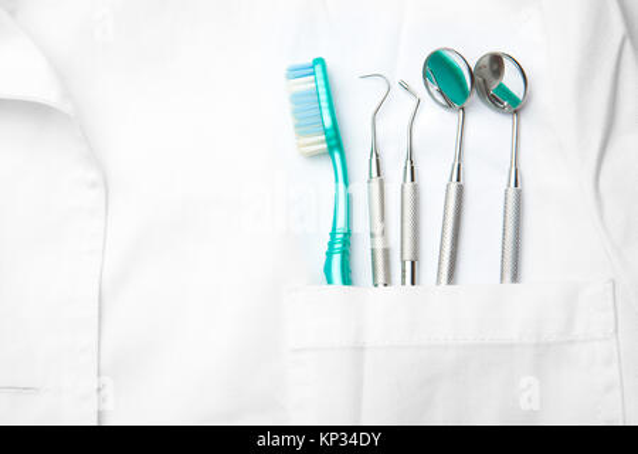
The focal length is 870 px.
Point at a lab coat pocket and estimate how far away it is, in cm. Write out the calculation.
Pixel: (452, 353)
Edge pixels: (288, 353), (617, 353)
Size in pixels = 617 - 288 = 329 px
Real size ~ 11.8 cm
Distance from the camera = focal length * real size / size in pixels = 870 * 11.8 / 329 = 31.2 cm
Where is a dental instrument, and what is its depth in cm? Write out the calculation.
Pixel: (451, 97)
Edge pixels: (448, 48), (451, 281)
Size in pixels = sqrt((451 - 448)**2 + (281 - 48)**2) = 233 px
Real size ~ 9.0 cm
Distance from the camera = focal length * real size / size in pixels = 870 * 9.0 / 233 = 33.6 cm
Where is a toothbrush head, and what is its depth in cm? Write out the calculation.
Pixel: (312, 109)
Edge pixels: (305, 64), (319, 153)
Size in pixels = sqrt((319 - 305)**2 + (153 - 64)**2) = 90 px
Real size ~ 3.5 cm
Distance from the camera = focal length * real size / size in pixels = 870 * 3.5 / 90 = 33.8 cm
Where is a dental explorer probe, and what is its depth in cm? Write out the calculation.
Pixel: (379, 205)
Edge pixels: (373, 74), (379, 284)
Size in pixels = sqrt((379 - 373)**2 + (284 - 74)**2) = 210 px
Real size ~ 7.8 cm
Distance from the camera = focal length * real size / size in pixels = 870 * 7.8 / 210 = 32.3 cm
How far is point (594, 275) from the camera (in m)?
0.323
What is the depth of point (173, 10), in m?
0.345
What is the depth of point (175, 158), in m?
0.333
